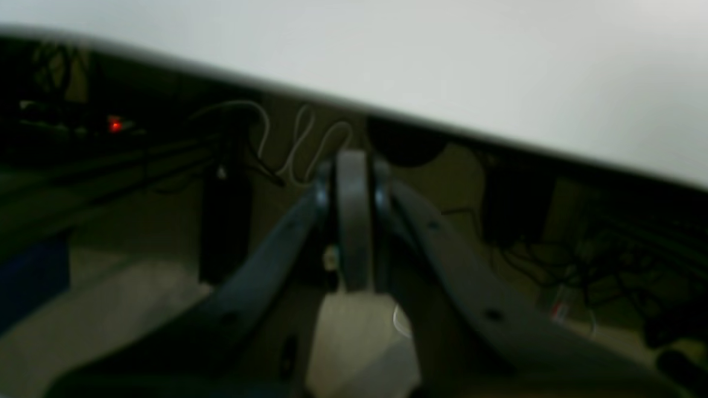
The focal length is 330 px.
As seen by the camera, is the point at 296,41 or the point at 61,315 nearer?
the point at 296,41

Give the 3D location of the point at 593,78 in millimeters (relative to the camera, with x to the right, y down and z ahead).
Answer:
(87, -44, 117)

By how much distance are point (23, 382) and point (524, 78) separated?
1276 mm

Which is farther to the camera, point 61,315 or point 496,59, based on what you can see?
point 61,315

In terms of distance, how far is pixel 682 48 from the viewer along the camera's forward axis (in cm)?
11.7

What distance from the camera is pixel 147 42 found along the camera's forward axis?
0.334 feet

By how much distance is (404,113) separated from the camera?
11.4 cm

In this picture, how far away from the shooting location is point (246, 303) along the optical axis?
62mm

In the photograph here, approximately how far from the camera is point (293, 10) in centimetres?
10.3

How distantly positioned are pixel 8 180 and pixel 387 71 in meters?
0.28

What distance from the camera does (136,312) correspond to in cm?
82.3

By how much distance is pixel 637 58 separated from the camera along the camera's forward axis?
0.12 meters

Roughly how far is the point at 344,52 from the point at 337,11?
12 millimetres

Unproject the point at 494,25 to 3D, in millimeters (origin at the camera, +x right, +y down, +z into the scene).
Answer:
(47, -58, 109)

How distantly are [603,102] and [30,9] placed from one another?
189 mm

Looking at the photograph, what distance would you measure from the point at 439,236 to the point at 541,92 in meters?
0.08

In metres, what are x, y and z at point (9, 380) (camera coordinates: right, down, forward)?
(-0.878, 0.465, 0.849)

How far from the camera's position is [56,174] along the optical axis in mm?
270

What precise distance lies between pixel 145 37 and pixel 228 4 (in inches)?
1.05

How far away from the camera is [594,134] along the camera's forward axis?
0.403ft
